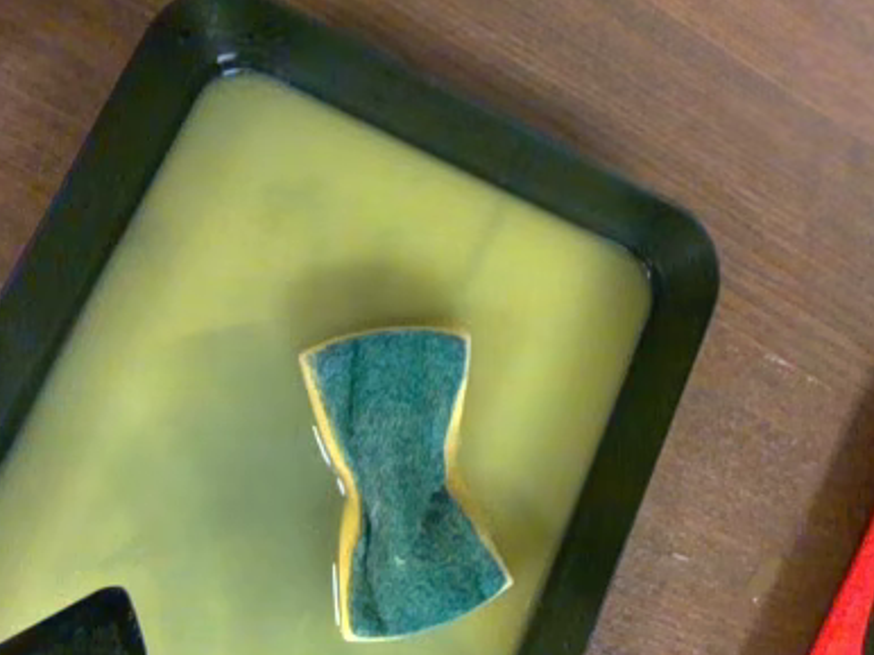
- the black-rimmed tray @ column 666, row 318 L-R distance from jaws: 55 mm right.
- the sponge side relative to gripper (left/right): Left.
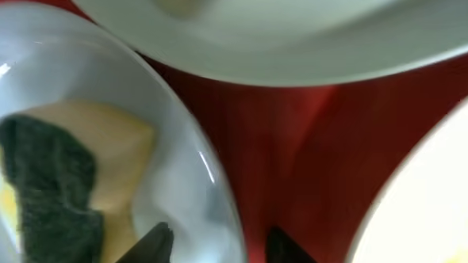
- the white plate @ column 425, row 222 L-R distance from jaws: 61 mm right.
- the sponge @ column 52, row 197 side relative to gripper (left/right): Left.
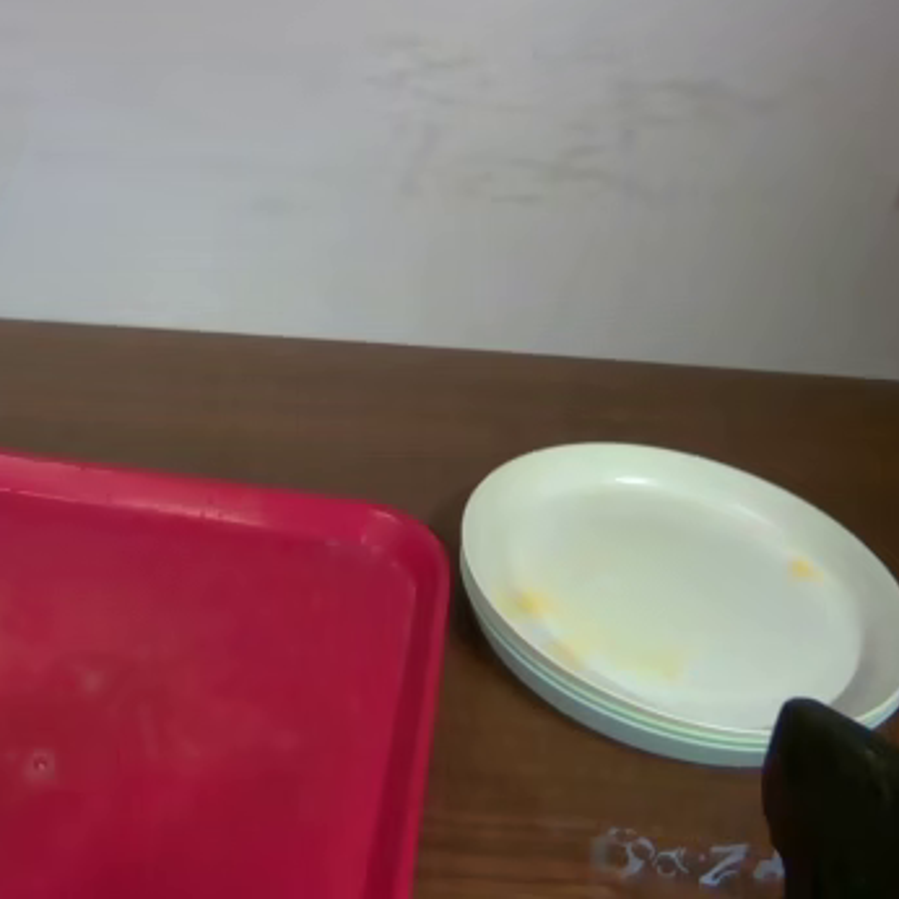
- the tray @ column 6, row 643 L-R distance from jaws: 143 mm left.
